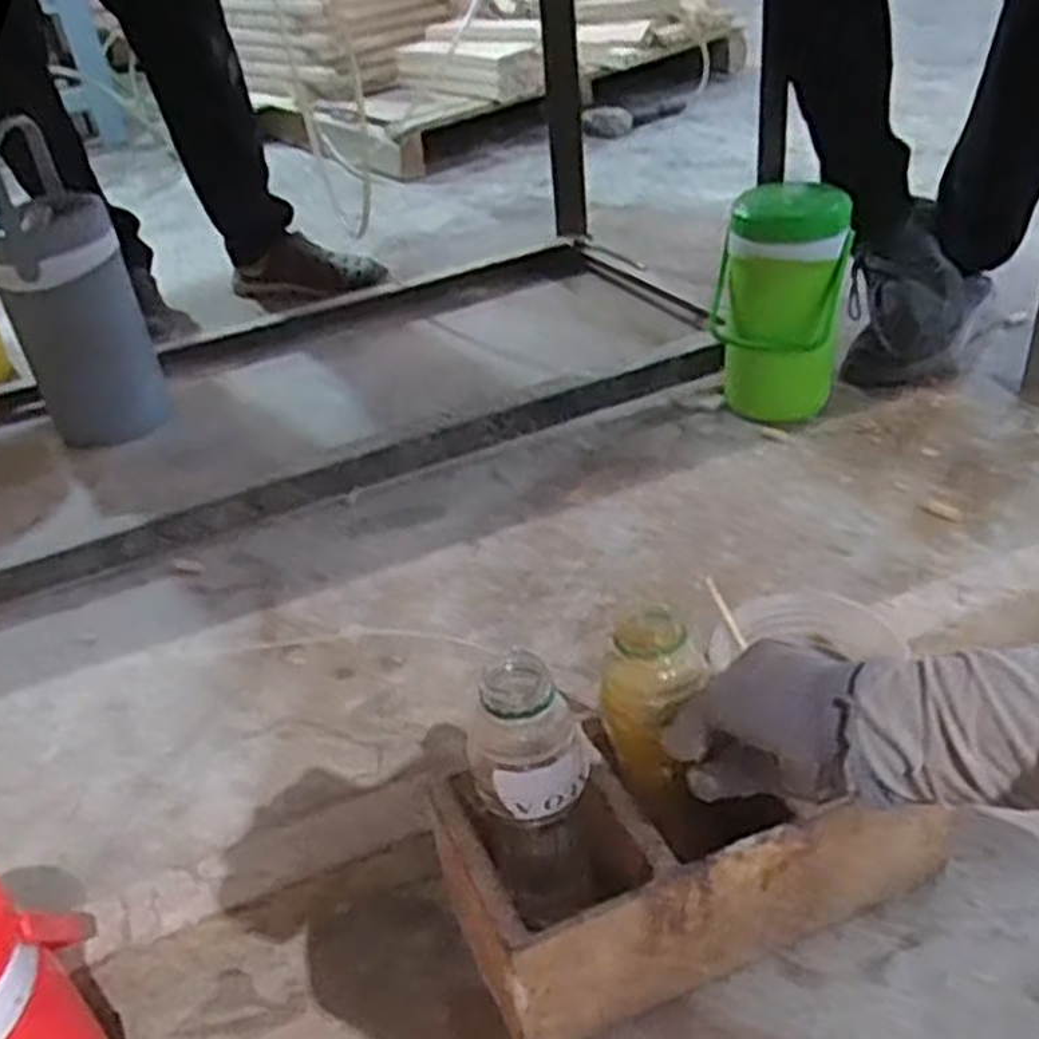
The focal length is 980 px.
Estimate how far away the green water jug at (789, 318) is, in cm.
110.3
